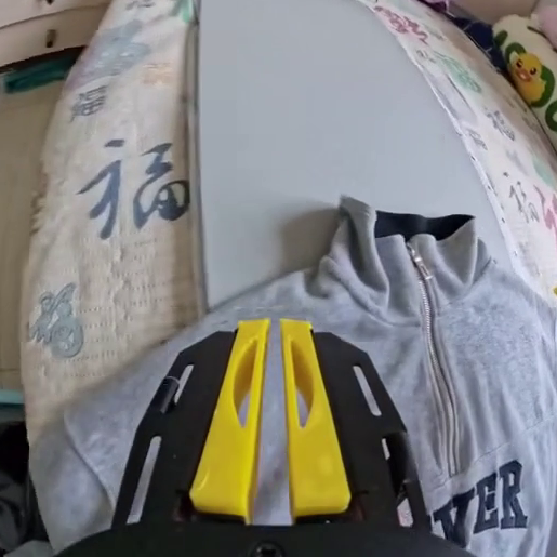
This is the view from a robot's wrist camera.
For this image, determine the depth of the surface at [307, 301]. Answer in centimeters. Approximately 23.9 cm.
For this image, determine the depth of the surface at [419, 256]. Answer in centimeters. Approximately 30.3 cm.
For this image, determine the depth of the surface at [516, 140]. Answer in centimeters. Approximately 61.0 cm.
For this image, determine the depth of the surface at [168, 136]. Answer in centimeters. Approximately 29.7 cm.
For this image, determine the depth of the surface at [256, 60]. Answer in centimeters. Approximately 36.8 cm.
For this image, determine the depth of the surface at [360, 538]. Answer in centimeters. Approximately 4.2 cm.
